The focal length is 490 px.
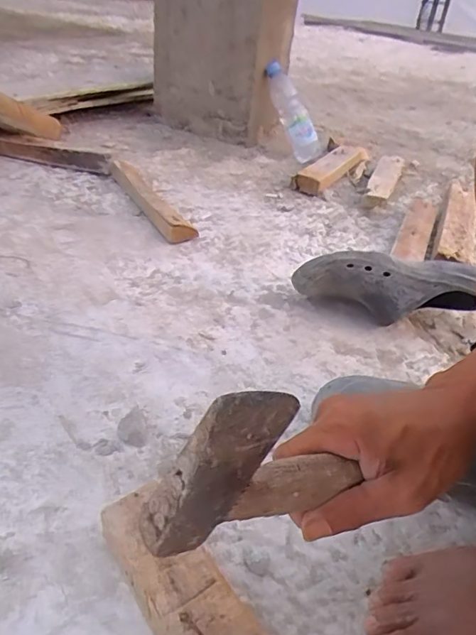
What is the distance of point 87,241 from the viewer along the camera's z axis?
0.794 m

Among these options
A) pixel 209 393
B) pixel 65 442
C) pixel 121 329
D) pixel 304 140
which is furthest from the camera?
pixel 304 140

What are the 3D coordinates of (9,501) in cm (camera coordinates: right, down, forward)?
(-19.7, 15.9, 42.1)

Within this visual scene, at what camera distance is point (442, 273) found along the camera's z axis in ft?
2.061

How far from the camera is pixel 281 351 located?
61.5 centimetres

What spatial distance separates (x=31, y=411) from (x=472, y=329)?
1.929ft

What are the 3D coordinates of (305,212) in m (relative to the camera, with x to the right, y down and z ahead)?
(0.132, -0.204, 0.953)

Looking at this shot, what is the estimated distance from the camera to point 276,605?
14.86 inches

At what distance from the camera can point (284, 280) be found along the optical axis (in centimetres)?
74.5

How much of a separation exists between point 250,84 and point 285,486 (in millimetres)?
1061

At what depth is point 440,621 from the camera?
35.0 centimetres

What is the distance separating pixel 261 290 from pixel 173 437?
296mm

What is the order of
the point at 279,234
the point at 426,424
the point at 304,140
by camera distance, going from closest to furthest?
the point at 426,424 → the point at 279,234 → the point at 304,140

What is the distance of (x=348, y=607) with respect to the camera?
0.383 meters

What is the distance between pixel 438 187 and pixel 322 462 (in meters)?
1.035

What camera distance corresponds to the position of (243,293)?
0.715 m

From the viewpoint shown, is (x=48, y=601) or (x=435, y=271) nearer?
(x=48, y=601)

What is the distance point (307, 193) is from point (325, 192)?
0.037 meters

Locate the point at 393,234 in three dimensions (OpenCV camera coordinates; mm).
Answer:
(290, -155, 914)

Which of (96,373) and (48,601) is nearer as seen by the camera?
(48,601)

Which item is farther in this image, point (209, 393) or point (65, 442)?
point (209, 393)

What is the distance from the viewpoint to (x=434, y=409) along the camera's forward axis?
0.294 meters

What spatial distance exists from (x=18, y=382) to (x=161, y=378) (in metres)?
0.154
